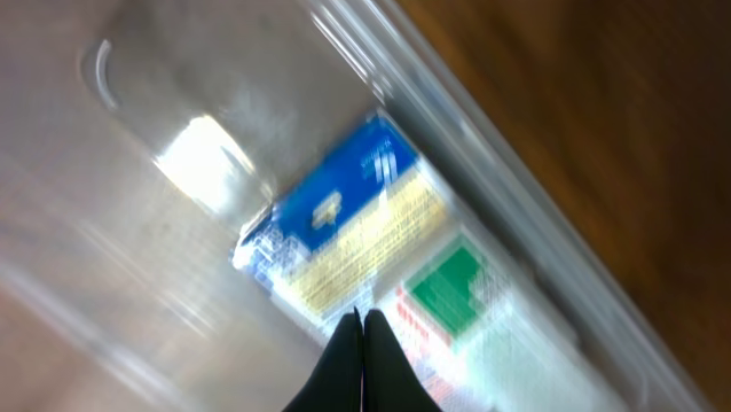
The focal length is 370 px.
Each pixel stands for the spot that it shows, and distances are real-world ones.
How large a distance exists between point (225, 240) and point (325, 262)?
0.232ft

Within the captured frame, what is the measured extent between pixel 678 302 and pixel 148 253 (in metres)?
0.328

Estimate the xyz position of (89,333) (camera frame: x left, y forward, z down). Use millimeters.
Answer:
(170, 226, 79)

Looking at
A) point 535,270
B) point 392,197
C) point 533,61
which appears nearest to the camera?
point 392,197

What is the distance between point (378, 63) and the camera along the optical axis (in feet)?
0.615

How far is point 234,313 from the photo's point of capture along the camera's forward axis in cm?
22.6

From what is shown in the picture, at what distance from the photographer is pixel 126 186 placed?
7.89 inches

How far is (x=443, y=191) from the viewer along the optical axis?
0.567 ft

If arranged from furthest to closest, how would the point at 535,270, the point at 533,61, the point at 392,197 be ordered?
the point at 535,270, the point at 533,61, the point at 392,197

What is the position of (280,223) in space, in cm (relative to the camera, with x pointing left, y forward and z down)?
(4.0, 17.4, 0.8)

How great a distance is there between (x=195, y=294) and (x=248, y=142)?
0.098 metres

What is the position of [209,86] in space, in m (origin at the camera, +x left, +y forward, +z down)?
(0.080, 0.187, -0.061)

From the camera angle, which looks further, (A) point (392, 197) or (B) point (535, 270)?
(B) point (535, 270)

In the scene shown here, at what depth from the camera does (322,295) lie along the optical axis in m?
0.183

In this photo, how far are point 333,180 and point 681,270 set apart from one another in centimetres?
22.5

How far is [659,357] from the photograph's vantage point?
249 millimetres

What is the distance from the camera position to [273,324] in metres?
0.229

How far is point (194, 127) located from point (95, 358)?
0.538ft

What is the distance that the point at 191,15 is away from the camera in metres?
0.178

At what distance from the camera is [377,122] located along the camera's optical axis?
0.172 m

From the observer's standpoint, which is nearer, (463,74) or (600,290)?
(463,74)

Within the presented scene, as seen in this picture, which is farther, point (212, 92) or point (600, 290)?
point (600, 290)

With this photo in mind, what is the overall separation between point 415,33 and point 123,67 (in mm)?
147
